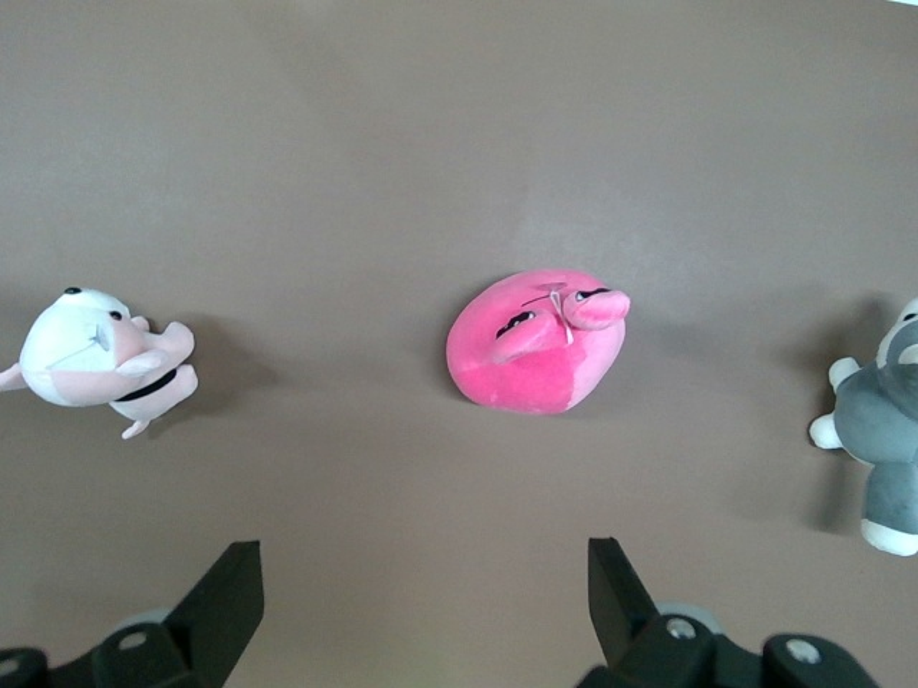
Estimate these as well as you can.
To center on the pink toy seen at (537, 340), the arm must translate right.
Moving straight along its axis, the tool tip reaches the level of the pink toy seen at (537, 340) after 320 mm.
